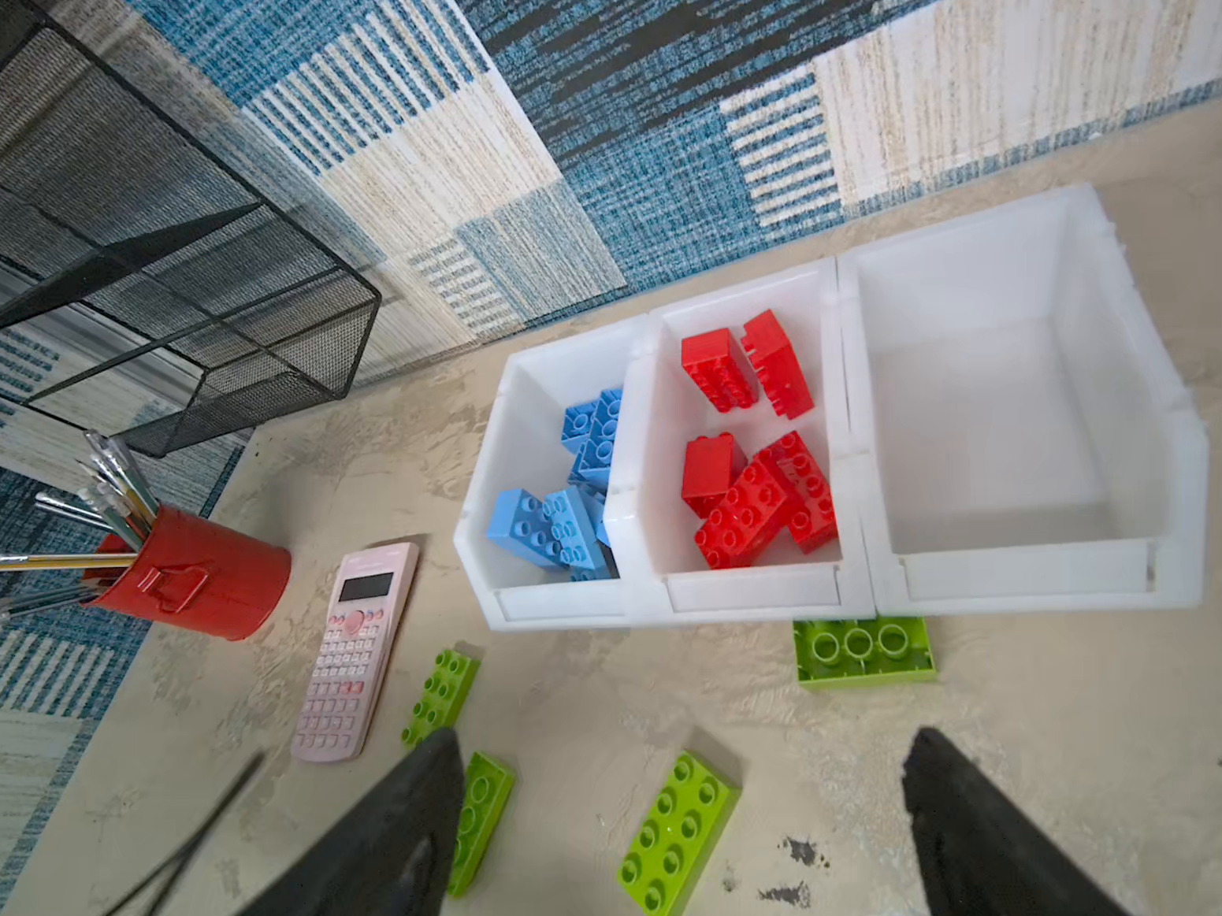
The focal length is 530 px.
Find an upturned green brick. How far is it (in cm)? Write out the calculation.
Location: (861, 650)
Opposite edges: (796, 656), (930, 647)
Apparent size = √((930 - 796)² + (656 - 647)²) = 134 px
True size ≈ 6.3 cm
Distance = focal length · true size / apparent size = 530 · 6.3 / 134 = 24.9 cm
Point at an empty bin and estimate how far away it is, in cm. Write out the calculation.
Location: (1001, 573)
Opposite edges: (1014, 203), (1037, 610)
Apparent size = √((1037 - 1014)² + (610 - 203)²) = 408 px
True size ≈ 18.5 cm
Distance = focal length · true size / apparent size = 530 · 18.5 / 408 = 24.0 cm
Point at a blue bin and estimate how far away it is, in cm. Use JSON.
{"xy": [510, 392], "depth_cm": 38.3}
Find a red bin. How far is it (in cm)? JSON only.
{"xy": [747, 589], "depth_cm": 27.5}
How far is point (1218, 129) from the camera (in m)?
0.325
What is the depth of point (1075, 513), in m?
0.262
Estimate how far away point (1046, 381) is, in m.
0.298
